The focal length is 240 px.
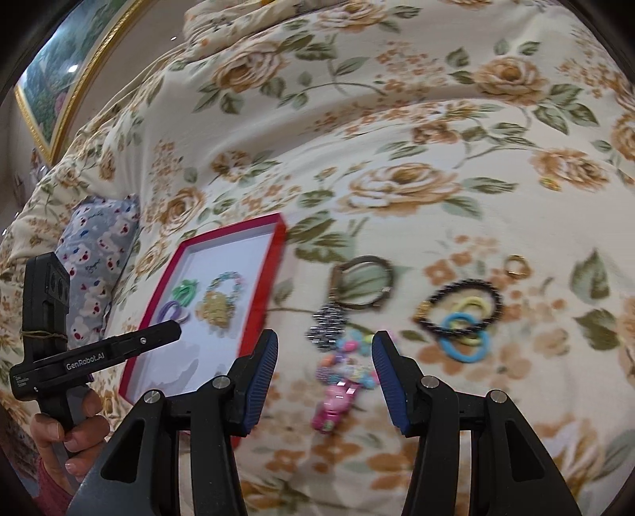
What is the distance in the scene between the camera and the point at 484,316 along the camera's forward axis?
6.18 inches

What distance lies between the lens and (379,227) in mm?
266

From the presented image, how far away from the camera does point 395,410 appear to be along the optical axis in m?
0.074

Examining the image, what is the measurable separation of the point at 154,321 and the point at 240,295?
0.555 feet

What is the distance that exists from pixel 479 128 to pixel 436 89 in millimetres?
137

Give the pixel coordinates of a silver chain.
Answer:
[327, 326]

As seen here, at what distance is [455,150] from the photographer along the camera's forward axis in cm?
29.3

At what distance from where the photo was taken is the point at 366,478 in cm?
11.1

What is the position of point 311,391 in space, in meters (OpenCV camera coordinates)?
(-0.009, 0.096, 0.179)

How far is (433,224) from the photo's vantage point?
23.4 cm

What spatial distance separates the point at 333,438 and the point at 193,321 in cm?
24.0

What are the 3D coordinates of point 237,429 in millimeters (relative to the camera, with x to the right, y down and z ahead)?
(-27, 49, 62)

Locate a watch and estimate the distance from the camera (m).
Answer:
[363, 284], 0.232 m

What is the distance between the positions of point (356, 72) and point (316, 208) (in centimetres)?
33.2

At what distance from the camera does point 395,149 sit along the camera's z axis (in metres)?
0.346

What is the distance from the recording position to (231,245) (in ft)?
1.191

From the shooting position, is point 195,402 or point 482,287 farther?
point 482,287

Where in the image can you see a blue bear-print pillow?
(99, 246)

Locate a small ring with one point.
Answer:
(518, 266)

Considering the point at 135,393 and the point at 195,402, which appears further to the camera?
the point at 135,393

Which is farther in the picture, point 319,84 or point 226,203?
point 226,203

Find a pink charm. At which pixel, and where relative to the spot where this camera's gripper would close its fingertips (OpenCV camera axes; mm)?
(342, 386), offset (13, 44, 32)

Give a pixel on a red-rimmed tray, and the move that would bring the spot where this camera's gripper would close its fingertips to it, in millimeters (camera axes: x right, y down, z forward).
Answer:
[273,262], offset (-59, -48, 159)
